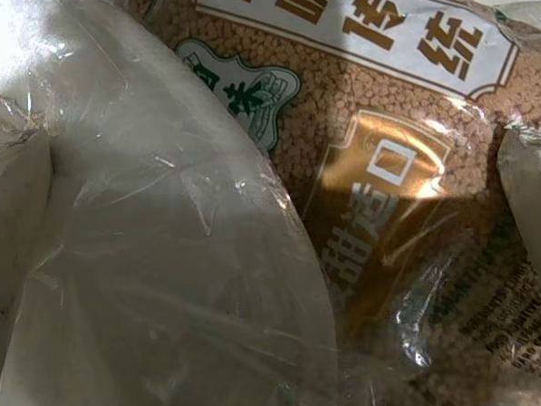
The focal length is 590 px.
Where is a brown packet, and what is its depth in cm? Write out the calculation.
Pixel: (376, 75)
Endpoints: (366, 390), (532, 28)
Apparent size = √((532 − 366)² + (390 − 28)²) = 398 px
Real size ≈ 9.8 cm
Distance from the camera = focal length × real size ÷ apparent size = 590 × 9.8 ÷ 398 = 14.5 cm
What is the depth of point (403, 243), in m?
0.139
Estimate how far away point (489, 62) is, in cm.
13.8
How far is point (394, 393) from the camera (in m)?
0.145
